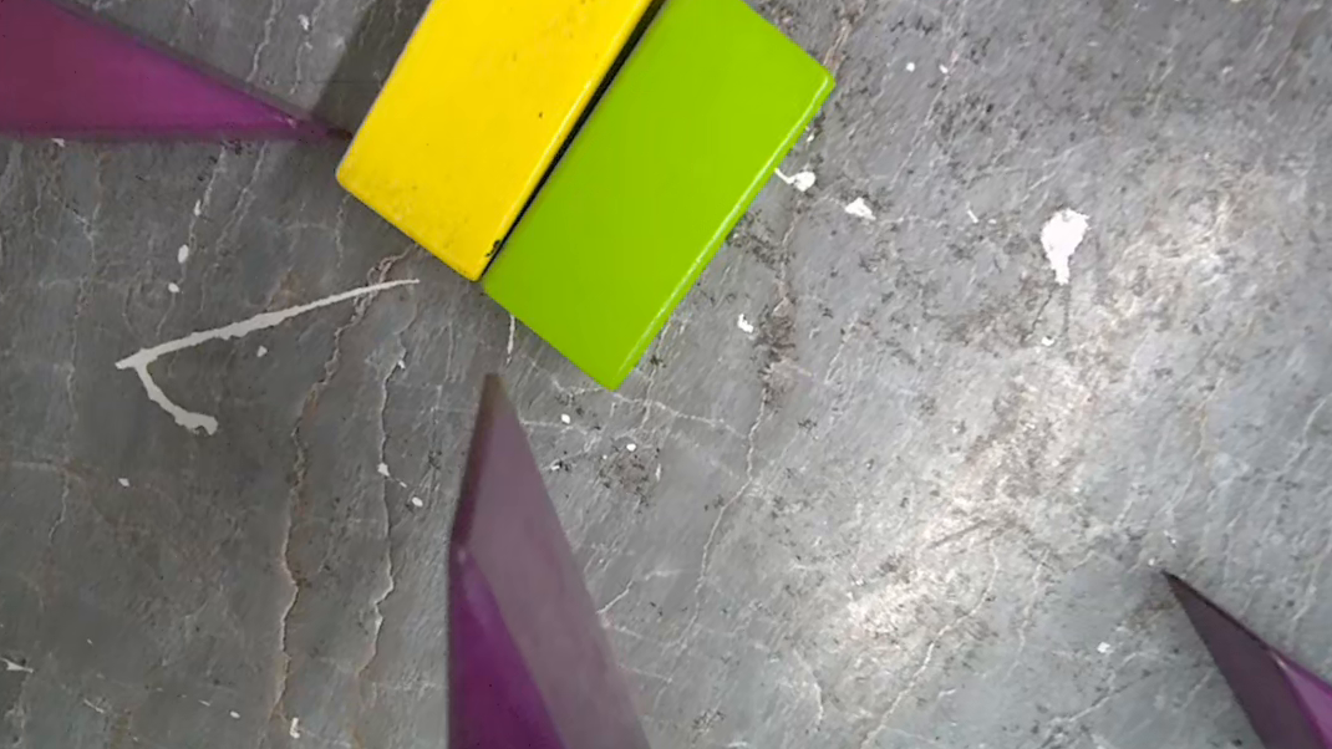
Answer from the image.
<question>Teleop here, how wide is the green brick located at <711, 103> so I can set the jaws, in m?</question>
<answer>0.029 metres</answer>
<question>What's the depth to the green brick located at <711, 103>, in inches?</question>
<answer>5.2 inches</answer>
